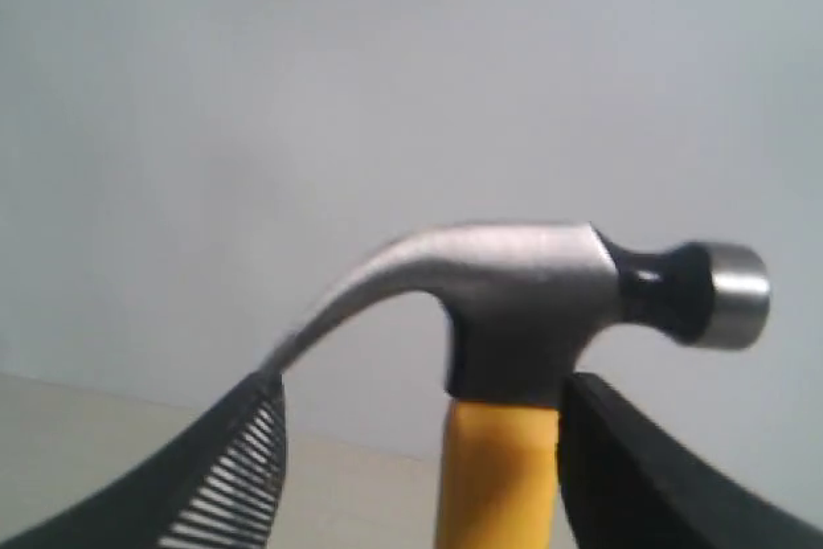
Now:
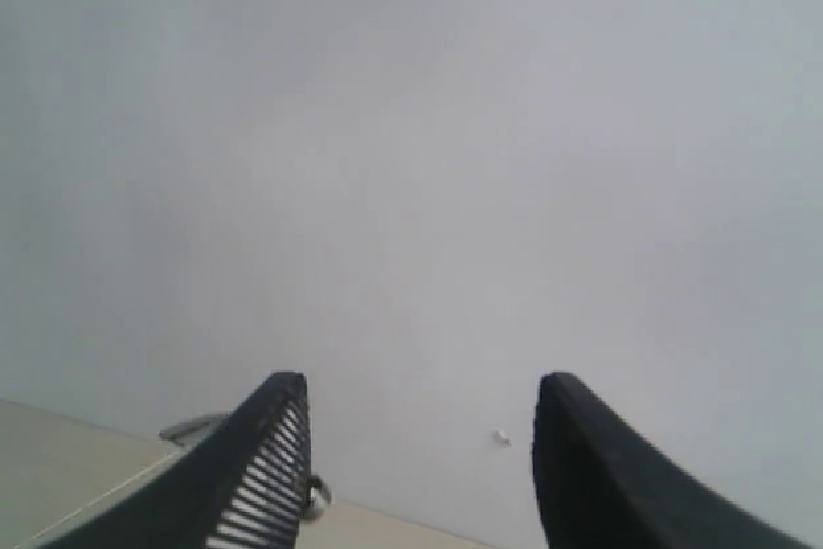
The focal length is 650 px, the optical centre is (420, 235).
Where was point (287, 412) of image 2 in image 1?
on the gripper
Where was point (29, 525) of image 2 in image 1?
[64, 493]
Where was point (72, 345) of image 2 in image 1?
[93, 312]
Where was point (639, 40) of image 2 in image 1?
out of view
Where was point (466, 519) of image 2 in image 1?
hidden
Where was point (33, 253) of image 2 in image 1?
[44, 219]
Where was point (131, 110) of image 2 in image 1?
[122, 51]
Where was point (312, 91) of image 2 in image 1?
[309, 1]
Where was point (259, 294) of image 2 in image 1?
[275, 236]
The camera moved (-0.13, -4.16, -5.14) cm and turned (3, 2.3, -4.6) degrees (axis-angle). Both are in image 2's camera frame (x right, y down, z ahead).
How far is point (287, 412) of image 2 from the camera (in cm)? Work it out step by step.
Same point in image 1: it moves with the camera, so can't triangulate
Depth by eye ≈ 10.1 cm
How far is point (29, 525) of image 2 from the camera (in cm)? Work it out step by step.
Same point in image 1: (64, 493)
Lens distortion: small
Without the rotation = (64, 493) rotated by (-3, -2.3, 4.6) degrees = (-1, 508)
Shift in x = -1 - 29 = -30 px
Pixels from centre = -1 - 420 = -421 px
Depth = (focal length · move right - pixels from centre · move ahead) / shift = (650 · (-0.13) - (-421) · (-5.14)) / (-30) = (-84.5 - 2163.94) / (-30) = -2248.44 / (-30) = 74.9 cm
